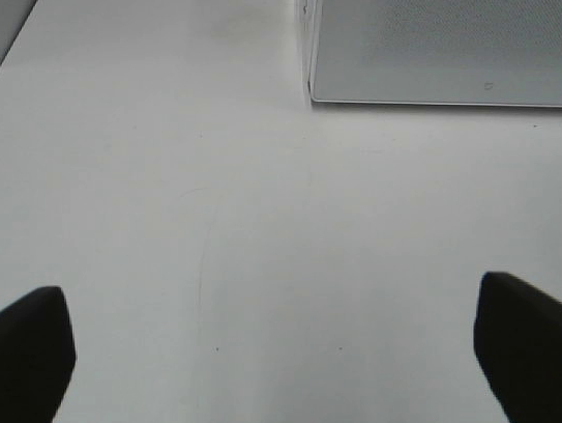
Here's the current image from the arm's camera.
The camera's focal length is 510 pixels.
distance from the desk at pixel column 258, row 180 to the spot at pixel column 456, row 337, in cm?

around 21.2 cm

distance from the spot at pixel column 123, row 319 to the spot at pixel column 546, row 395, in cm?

around 33.3 cm

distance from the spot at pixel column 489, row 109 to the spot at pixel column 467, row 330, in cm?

around 26.0 cm

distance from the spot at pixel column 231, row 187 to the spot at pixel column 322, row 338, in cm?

around 16.4 cm

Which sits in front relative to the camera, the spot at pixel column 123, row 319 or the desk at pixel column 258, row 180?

the spot at pixel column 123, row 319

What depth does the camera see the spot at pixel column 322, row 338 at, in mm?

around 377 mm

